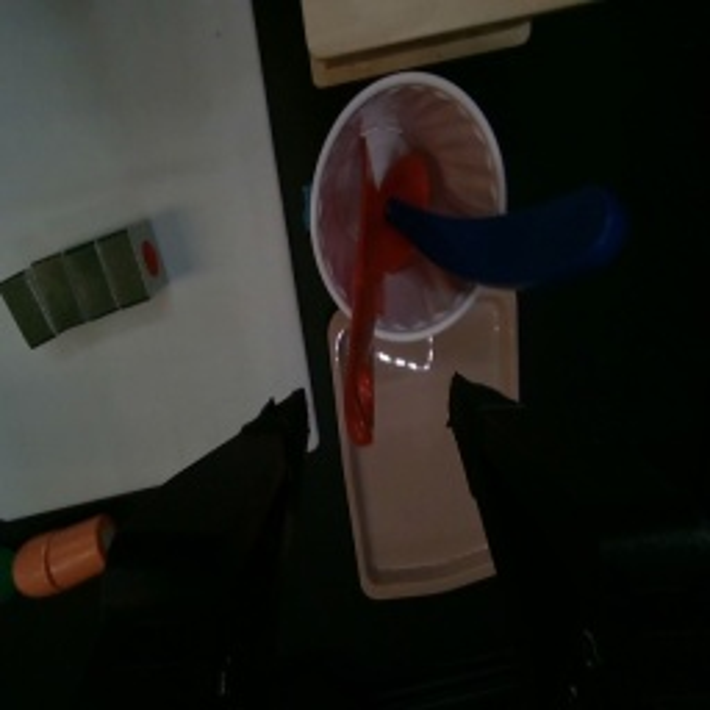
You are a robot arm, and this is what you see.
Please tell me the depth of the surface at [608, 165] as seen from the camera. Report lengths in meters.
Roughly 0.307 meters.

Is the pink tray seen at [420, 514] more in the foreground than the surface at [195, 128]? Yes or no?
No.

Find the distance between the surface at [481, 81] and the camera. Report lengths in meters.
Roughly 0.285 meters.

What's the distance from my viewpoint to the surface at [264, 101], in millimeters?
Roughly 277 millimeters.

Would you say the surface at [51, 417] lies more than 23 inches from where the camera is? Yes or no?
No.

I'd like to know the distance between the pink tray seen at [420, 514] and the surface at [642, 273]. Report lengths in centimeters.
Roughly 22.8 centimeters.

